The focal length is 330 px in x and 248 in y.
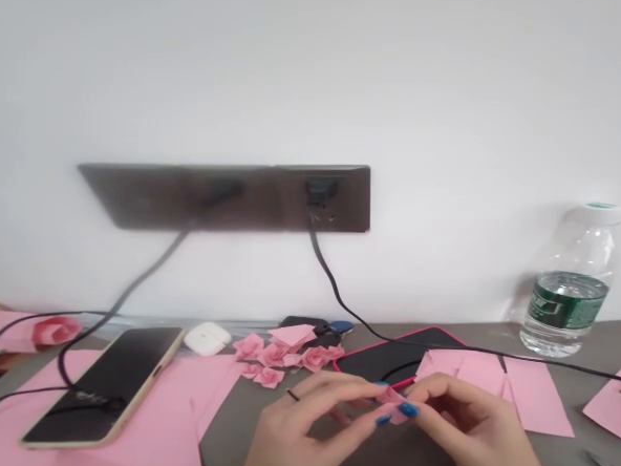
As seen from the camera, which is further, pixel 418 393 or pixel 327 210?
pixel 327 210

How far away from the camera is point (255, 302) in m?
0.417

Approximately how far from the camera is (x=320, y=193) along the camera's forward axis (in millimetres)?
275

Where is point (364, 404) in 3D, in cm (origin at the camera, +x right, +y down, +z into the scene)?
(4.3, 18.5, 24.3)

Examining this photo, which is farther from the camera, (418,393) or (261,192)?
(261,192)

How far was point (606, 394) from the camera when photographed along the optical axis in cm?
24.8

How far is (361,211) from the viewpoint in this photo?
1.018 feet

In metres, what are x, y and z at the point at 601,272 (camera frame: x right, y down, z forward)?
(0.266, 0.046, 0.259)

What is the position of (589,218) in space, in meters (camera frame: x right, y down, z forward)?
(0.245, -0.019, 0.258)

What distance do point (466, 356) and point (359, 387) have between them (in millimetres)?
166

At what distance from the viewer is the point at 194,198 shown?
1.073 feet

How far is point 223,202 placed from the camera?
327mm

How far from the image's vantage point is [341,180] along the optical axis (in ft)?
0.977

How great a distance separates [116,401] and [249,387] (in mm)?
124

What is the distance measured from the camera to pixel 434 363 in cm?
30.9

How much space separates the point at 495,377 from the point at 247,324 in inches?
12.16

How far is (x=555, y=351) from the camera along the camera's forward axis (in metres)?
0.318

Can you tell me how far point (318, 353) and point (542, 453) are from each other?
0.230 meters

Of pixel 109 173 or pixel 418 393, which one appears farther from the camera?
pixel 109 173

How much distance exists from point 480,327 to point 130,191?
0.431 meters

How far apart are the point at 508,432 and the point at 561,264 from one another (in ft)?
0.667
